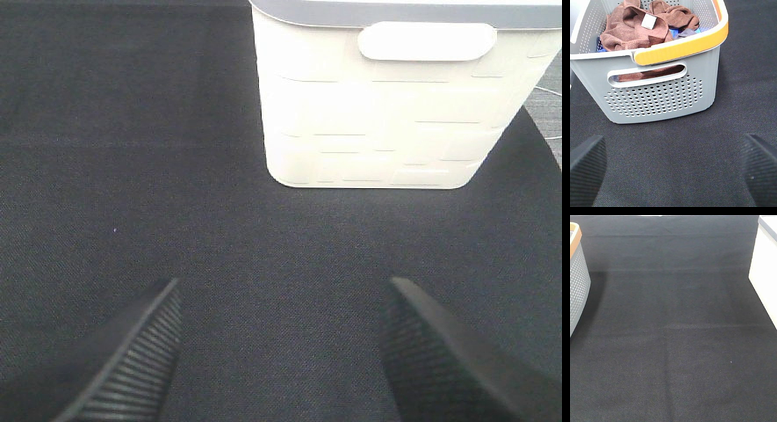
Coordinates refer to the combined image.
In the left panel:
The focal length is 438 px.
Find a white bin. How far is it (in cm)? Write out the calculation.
Pixel: (378, 115)
Endpoints: (260, 94), (529, 94)
Apparent span = 529 - 260 = 269 px
True span ~ 21.3 cm
Depth = focal length * true span / apparent span = 438 * 21.3 / 269 = 34.7 cm
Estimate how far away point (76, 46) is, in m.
0.591
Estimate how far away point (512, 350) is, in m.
0.351
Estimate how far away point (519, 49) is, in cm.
31.1
